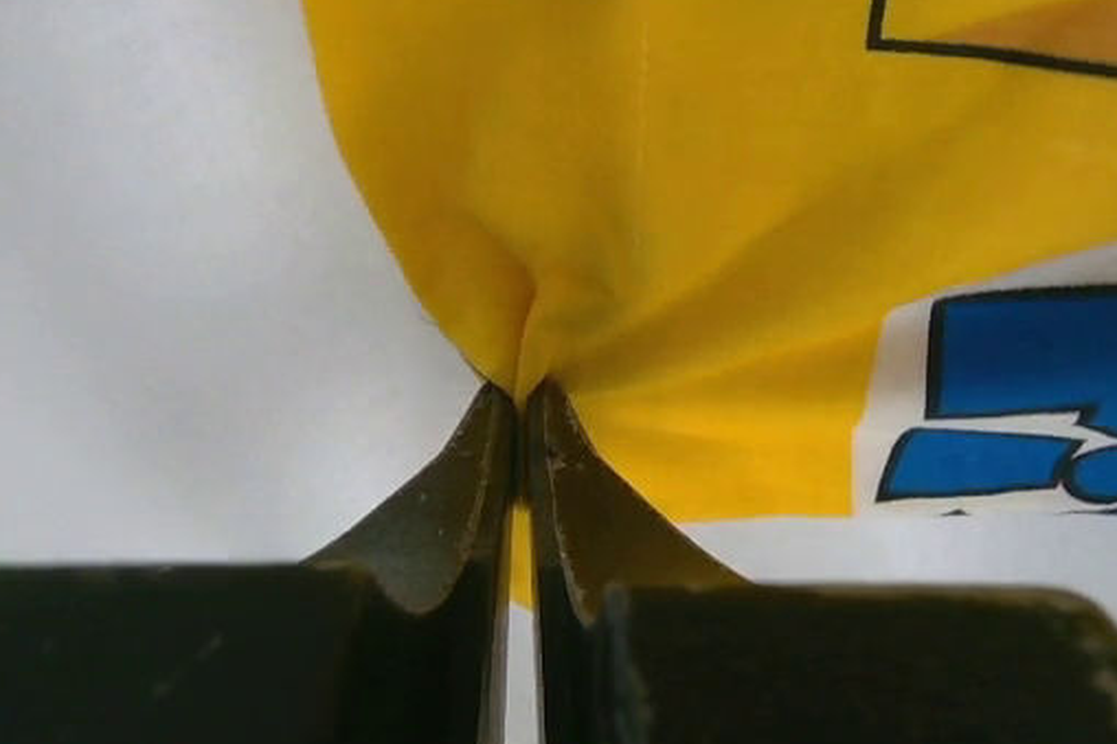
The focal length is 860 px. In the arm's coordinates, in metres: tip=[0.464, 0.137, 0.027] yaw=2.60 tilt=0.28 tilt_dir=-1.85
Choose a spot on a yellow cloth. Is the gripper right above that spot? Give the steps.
Yellow cloth: pixel (720, 69)
Spot straight below the gripper: (524, 376)
Offset right in the image ≈ 0.027 m
Offset up in the image ≈ 0.058 m
Image right, in the arm's axes = (cos(yaw), sin(yaw)) = (cos(2.60), sin(2.60)) = (-0.857, 0.516)
Image up, in the arm's axes = (-sin(yaw), cos(yaw)) = (-0.516, -0.857)
Move = offset right · image right + offset up · image up = 0.027 · (-0.857, 0.516) + 0.058 · (-0.516, -0.857) = (-0.053, -0.036) m
New position = tip + move = (0.464, 0.137) + (-0.053, -0.036) = (0.411, 0.101) m
Length of the move = √((-0.053)² + (-0.036)²) = 0.064 m
Lined up (within 0.02 m)? 0.064 ≥ 0.02, so no
